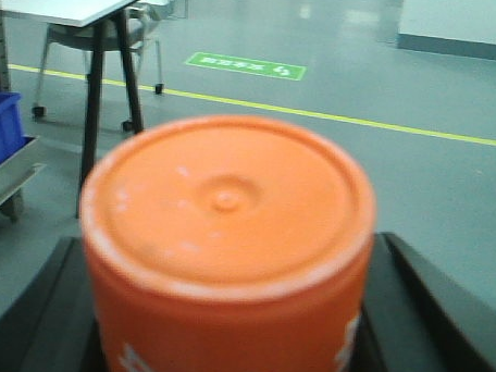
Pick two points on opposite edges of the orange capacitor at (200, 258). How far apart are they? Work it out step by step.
Actual size ≈ 4.0 cm
Opposite edges: (86, 258), (369, 258)
Size in pixels = 369 - 86 = 283 px
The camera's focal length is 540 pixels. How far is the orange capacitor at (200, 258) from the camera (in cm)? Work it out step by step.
Depth = focal length · actual size / size in pixels = 540 · 4.0 / 283 = 7.6 cm
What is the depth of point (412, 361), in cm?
7.5
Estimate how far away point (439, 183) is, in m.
2.103
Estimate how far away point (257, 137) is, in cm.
9.1
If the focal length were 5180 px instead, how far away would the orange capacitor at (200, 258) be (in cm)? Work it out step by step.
Depth = focal length · actual size / size in pixels = 5180 · 4.0 / 283 = 73.2 cm
